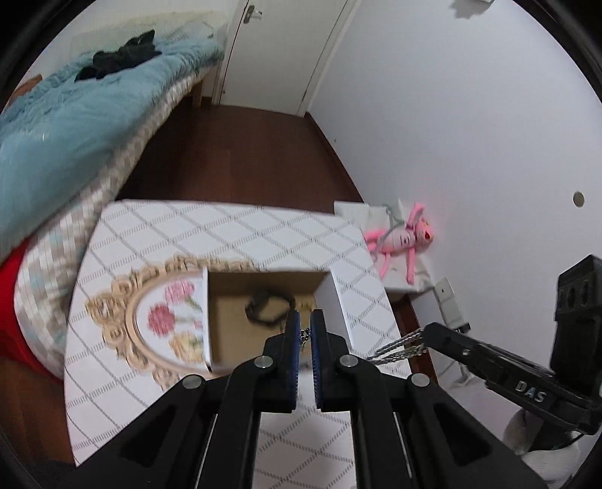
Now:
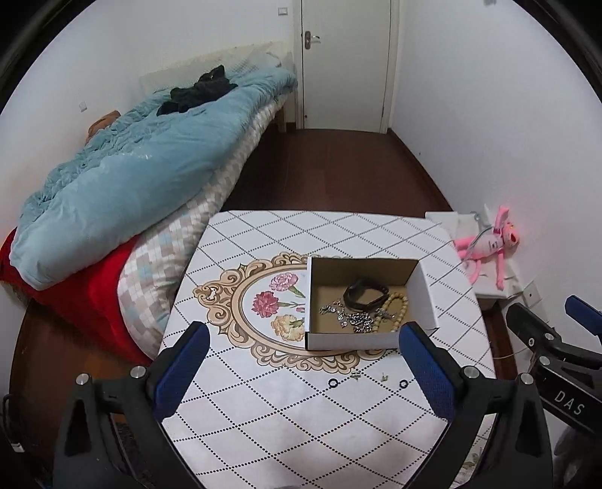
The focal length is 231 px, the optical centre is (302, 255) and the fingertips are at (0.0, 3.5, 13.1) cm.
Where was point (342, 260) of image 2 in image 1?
[242, 272]
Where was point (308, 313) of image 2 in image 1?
[207, 331]
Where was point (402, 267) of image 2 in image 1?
[310, 277]
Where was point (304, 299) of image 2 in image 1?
[201, 314]
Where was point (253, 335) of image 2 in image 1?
[152, 357]
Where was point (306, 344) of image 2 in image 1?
[208, 366]
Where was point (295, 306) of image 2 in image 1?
[193, 321]
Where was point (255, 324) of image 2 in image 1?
[152, 344]
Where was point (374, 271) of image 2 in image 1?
[278, 280]
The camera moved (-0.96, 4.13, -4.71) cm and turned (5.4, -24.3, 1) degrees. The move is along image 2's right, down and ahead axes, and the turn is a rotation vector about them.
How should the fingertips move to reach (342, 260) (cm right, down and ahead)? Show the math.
Same point in image 1: (242, 272)
Lens distortion: small
With the camera's turn undone = (242, 272) rotated by (-5.4, 24.3, -1) degrees = (342, 294)
Shift in y = 294 - 260 = 34 px
Pixels from centre = 294 - 255 = 39 px
Depth = (focal length · move down - pixels from centre · move ahead) / shift = (231 · 4.13 - 39 · (-4.71)) / 34 = (954.03 - (-183.69)) / 34 = 1137.72 / 34 = 33.5 cm
Right of the camera ≈ 5.7 cm
Down from the camera ≈ 0.6 cm
Offset = (right, down, depth) - fingertips = (5.7, 0.6, 33.5) - (0.0, 3.5, 13.1) = (5.7, -2.9, 20.4) cm
Would closing now pinch that exact spot? no
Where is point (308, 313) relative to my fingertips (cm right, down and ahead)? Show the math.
Same point in image 1: (207, 331)
Lens distortion: too large to triangulate
Depth ≈ 27.5 cm
Right of the camera = (x - centre x) · depth / focal length = (308 - 302) · 27.5 / 231 = 0.7 cm
Down from the camera = (y - centre y) · depth / focal length = (313 - 255) · 27.5 / 231 = 6.9 cm
Offset = (right, down, depth) - fingertips = (0.7, 6.9, 27.5) - (0.0, 3.5, 13.1) = (0.7, 3.4, 14.4) cm
Would closing now pinch that exact spot? no
